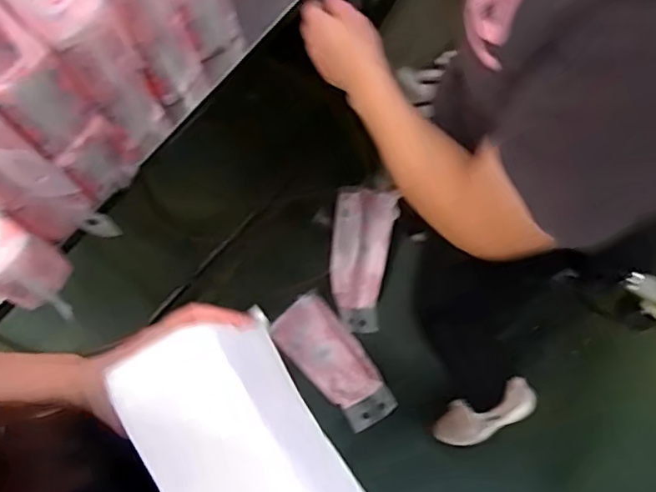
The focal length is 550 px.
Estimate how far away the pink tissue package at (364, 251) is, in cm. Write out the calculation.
Edge pixels: (372, 188), (353, 332)
Real size ≈ 37.0 cm
Size in pixels = sqrt((372 - 353)^2 + (332 - 188)^2) = 145 px
Depth = focal length * real size / size in pixels = 550 * 37.0 / 145 = 140.3 cm
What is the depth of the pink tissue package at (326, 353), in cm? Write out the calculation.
Edge pixels: (288, 307), (381, 419)
Real size ≈ 35.9 cm
Size in pixels = sqrt((381 - 288)^2 + (419 - 307)^2) = 146 px
Depth = focal length * real size / size in pixels = 550 * 35.9 / 146 = 135.2 cm
